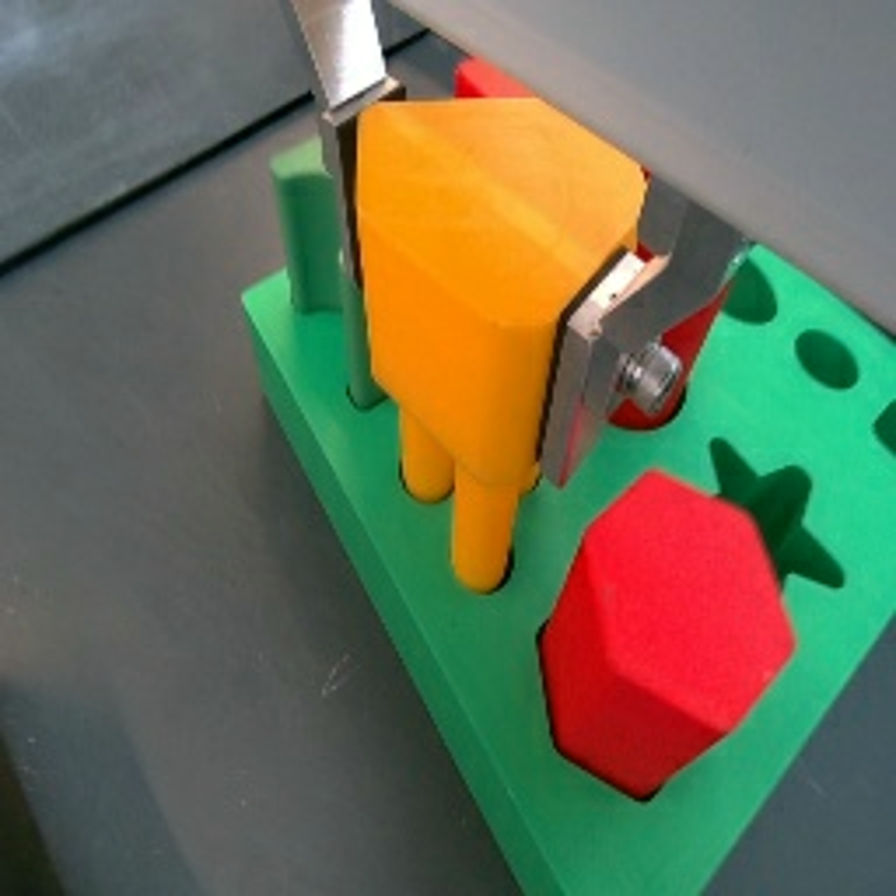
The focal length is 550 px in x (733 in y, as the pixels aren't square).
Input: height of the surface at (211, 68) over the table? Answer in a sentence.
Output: Its height is 0.028 m.
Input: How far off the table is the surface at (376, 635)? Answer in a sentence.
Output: Its height is 0.000 m.
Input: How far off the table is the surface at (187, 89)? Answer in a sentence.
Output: Its height is 0.025 m.
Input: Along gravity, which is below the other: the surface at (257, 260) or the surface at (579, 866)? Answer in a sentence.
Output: The surface at (257, 260) is lower.
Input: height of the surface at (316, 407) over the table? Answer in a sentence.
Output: Its height is 0.049 m.
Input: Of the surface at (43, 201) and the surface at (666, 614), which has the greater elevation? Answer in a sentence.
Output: It's the surface at (666, 614).
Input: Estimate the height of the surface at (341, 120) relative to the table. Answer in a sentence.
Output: Its height is 0.139 m.
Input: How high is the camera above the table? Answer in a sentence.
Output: The camera is at 0.217 m.
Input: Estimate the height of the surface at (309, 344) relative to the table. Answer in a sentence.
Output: It's 0.049 m up.
